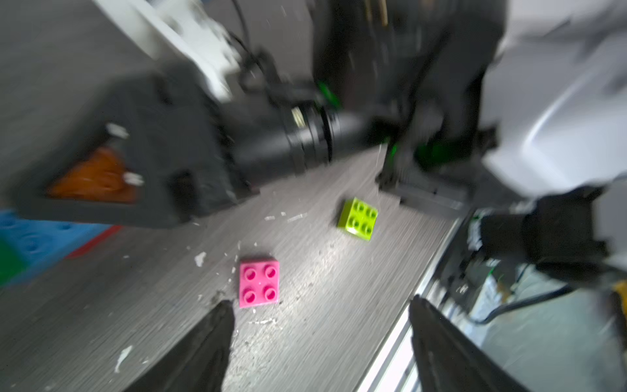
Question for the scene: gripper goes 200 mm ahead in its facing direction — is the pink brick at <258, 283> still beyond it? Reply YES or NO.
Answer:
NO
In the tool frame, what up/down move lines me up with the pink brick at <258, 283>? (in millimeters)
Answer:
58 mm down.
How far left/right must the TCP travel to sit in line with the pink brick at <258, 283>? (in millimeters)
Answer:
50 mm to the left.
